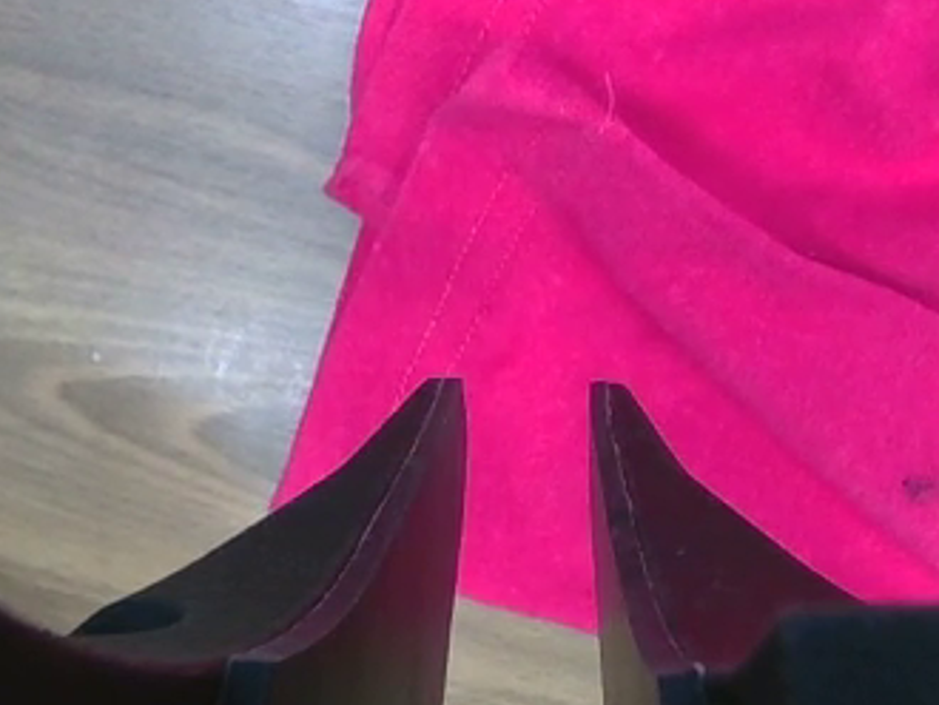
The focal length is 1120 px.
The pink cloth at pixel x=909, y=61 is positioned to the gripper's right.
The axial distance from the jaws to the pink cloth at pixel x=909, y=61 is 7.2 cm.
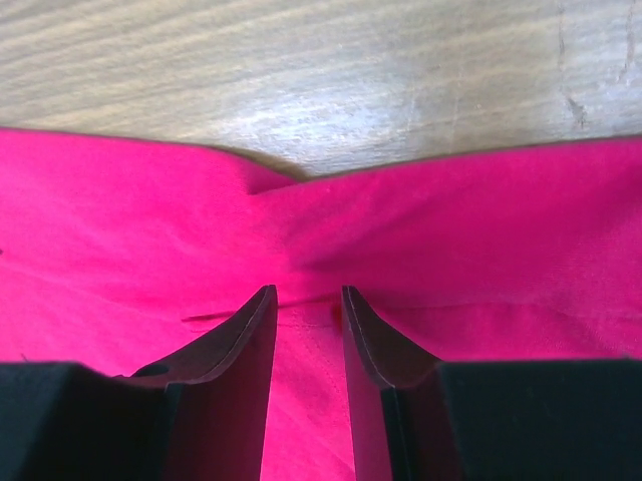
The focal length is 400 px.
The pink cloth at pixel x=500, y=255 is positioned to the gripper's right.
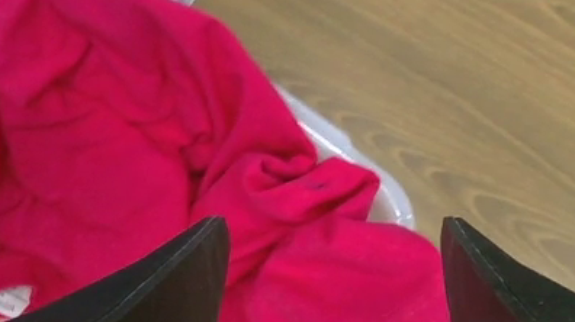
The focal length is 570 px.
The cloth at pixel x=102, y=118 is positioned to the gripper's left.
